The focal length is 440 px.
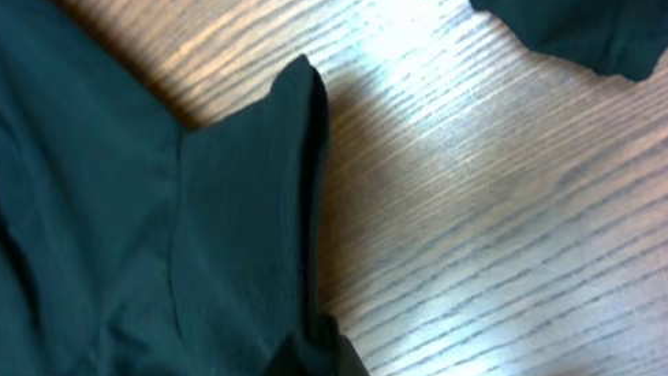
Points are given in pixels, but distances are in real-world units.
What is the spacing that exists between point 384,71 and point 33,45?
0.212 m

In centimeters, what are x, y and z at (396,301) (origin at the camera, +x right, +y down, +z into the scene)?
(3.6, 6.5, 25.3)

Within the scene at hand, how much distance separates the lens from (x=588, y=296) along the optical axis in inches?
8.96

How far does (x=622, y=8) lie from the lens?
0.174 m

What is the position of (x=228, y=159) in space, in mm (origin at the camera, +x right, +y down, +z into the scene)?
(-59, -16, 245)

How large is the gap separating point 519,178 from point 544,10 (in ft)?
0.257

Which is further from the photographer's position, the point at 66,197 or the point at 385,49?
the point at 66,197

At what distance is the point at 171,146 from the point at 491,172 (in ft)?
0.587

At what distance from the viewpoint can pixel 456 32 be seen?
221 mm

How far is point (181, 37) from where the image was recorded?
0.842ft

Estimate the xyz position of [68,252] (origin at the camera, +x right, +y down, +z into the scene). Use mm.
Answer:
(-180, 44, 290)

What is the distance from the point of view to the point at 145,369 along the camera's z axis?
0.289 metres

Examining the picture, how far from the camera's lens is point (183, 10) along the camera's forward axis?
0.831 ft

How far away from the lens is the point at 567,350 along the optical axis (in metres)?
0.235

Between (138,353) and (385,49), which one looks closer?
(385,49)

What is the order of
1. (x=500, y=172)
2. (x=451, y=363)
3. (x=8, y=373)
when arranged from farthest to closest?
1. (x=8, y=373)
2. (x=451, y=363)
3. (x=500, y=172)

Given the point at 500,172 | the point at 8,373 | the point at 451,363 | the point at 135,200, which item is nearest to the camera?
the point at 500,172

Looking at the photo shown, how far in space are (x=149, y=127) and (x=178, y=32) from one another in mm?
58

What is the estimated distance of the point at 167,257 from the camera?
271 mm

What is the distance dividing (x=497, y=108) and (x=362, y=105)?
6.8 centimetres

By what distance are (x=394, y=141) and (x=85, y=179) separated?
19.7cm

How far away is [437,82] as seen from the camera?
0.227 meters

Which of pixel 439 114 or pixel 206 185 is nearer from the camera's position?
pixel 439 114
